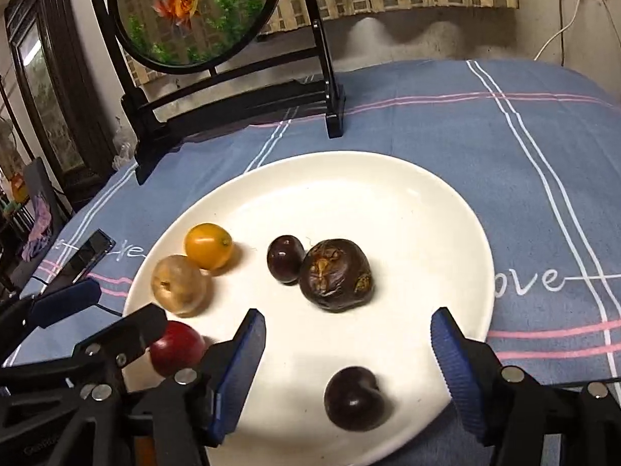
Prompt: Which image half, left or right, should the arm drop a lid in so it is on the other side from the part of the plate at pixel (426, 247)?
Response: left

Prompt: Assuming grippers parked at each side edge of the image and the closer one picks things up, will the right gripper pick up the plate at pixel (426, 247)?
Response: yes

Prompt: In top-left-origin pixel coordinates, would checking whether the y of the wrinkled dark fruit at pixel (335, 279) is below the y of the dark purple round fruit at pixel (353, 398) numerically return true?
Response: yes

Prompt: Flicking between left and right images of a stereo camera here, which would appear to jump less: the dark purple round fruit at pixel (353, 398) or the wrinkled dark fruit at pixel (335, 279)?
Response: the wrinkled dark fruit

